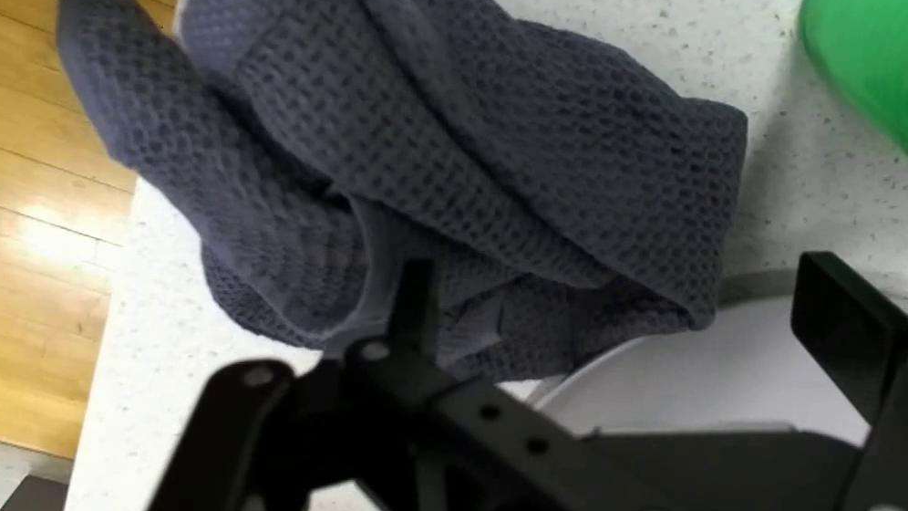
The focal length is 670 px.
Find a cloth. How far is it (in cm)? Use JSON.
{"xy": [373, 124], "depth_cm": 15.2}
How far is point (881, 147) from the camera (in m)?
0.238
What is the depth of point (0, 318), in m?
1.302
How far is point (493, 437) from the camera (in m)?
0.084
